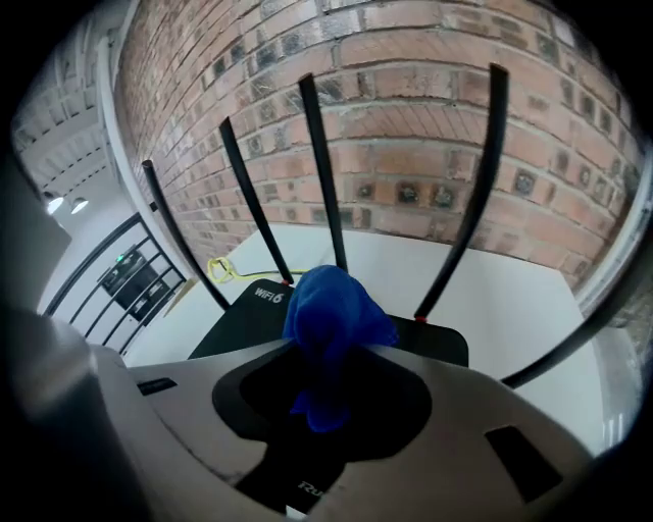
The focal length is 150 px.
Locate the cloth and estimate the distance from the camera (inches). x=331, y=306, 3.5 in
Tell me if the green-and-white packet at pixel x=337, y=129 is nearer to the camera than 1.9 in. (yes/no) This photo doesn't show any green-and-white packet.
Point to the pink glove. I don't see the pink glove anywhere in the frame.
